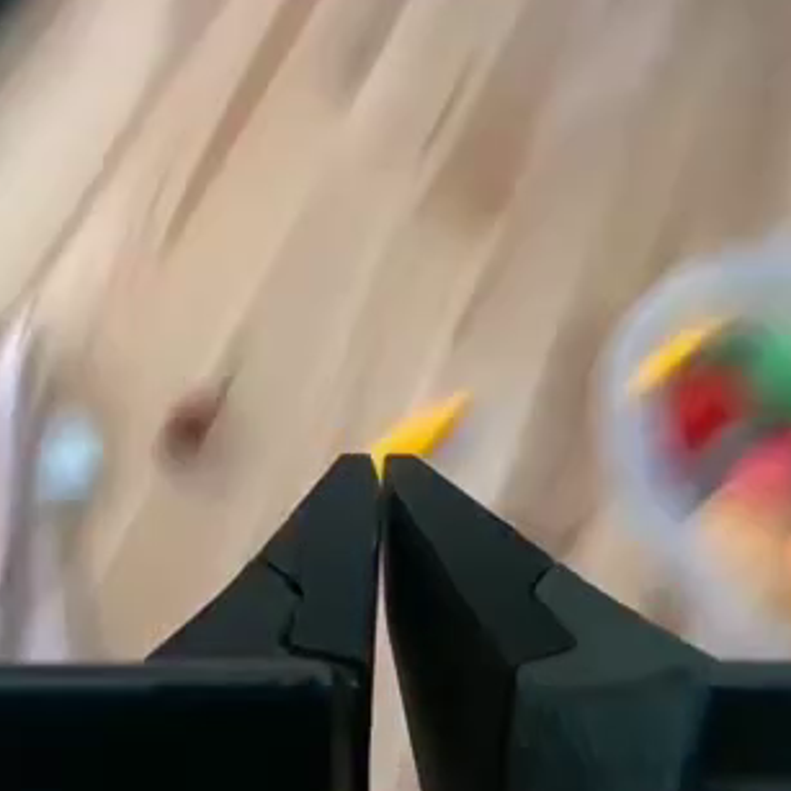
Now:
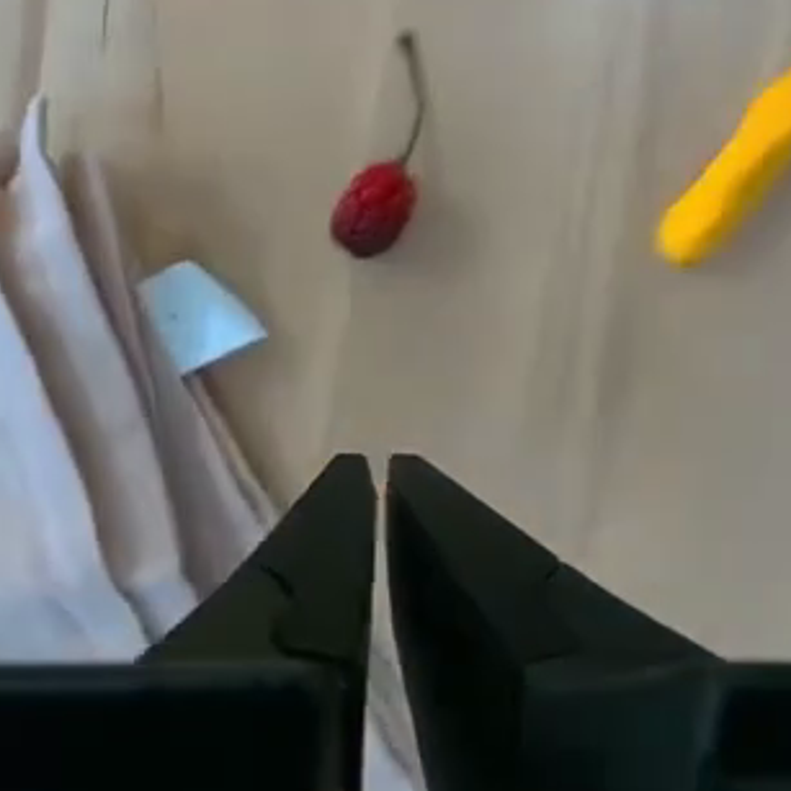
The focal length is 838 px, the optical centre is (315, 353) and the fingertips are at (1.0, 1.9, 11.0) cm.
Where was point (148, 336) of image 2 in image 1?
[33, 463]
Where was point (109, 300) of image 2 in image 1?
[23, 428]
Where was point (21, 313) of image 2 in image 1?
out of view
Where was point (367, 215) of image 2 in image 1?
[190, 416]
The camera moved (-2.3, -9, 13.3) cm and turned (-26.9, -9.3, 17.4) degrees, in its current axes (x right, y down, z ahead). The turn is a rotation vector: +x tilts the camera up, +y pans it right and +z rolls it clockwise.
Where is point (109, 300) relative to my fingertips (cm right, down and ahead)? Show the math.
Same point in image 1: (23, 428)
Lens distortion: small
With the camera's turn undone = (23, 428) rotated by (26.9, 9.3, -17.4) degrees = (134, 97)
Disparity in y = 97 - 300 = -203 px
Pixels from centre = 97 - 353 = -256 px
Depth = (focal length * move down - pixels from centre * move ahead) / disparity = (838 * (-9) - (-256) * 13.3) / (-203) = (-7542 - (-3404.8)) / (-203) = -4137.2 / (-203) = 20.4 cm
Right of the camera = (x - centre x) * depth / focal length = (109 - 315) * 20.4 / 838 = -5.0 cm
Down from the camera = (y - centre y) * depth / focal length = (300 - 353) * 20.4 / 838 = -1.3 cm
Offset = (right, down, depth) - fingertips = (-5.0, -1.3, 20.4) - (1.0, 1.9, 11.0) = (-6.0, -3.2, 9.4) cm
Between the fingers? no
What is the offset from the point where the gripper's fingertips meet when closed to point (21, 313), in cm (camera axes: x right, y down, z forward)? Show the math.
Same point in image 1: out of view, so can't triangulate
Depth by eye ~ 21.2 cm
Right of the camera = (x - centre x) * depth / focal length = (21 - 315) * 21.2 / 838 = -7.4 cm
Down from the camera = (y - centre y) * depth / focal length = (313 - 353) * 21.2 / 838 = -1.0 cm
Offset = (right, down, depth) - fingertips = (-7.4, -1.0, 21.2) - (1.0, 1.9, 11.0) = (-8.4, -2.9, 10.2) cm
Between the fingers? no
